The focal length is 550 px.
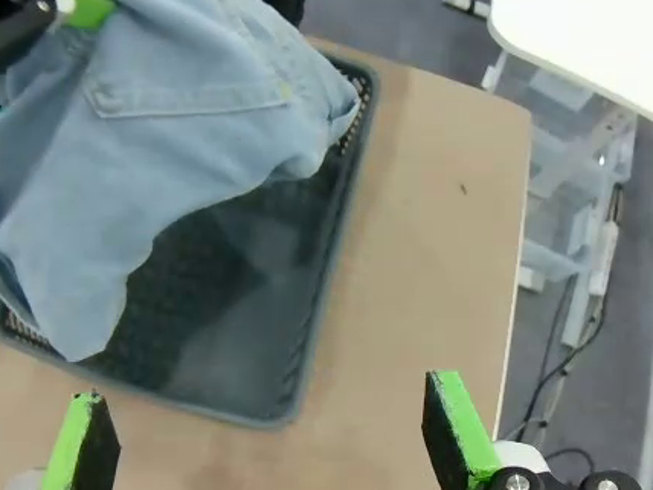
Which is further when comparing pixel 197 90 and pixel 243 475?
pixel 243 475

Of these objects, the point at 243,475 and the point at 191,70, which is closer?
the point at 191,70

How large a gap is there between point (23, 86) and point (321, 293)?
0.757 ft

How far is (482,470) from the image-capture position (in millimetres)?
102

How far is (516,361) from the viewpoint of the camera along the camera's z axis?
4.871 feet

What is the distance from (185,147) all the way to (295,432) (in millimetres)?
289

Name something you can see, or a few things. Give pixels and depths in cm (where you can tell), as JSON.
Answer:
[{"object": "basket", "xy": [293, 339]}, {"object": "white side table", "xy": [617, 3], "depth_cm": 76.8}, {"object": "denim", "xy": [145, 139], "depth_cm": 25.1}]

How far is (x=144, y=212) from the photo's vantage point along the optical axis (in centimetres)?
25.9

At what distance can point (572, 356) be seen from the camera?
1.484 m

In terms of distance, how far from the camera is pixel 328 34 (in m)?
1.758

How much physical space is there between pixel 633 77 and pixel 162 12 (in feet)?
2.351

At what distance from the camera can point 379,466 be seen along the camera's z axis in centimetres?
45.5

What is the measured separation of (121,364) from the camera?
45.3 centimetres

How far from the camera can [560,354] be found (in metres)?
1.502

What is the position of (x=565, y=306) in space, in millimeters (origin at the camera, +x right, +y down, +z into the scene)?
(722, 184, 1567)

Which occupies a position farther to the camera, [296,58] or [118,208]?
[296,58]

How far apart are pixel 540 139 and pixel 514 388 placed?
0.761 m

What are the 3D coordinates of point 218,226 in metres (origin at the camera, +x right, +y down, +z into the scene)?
(-0.100, -0.017, 0.510)
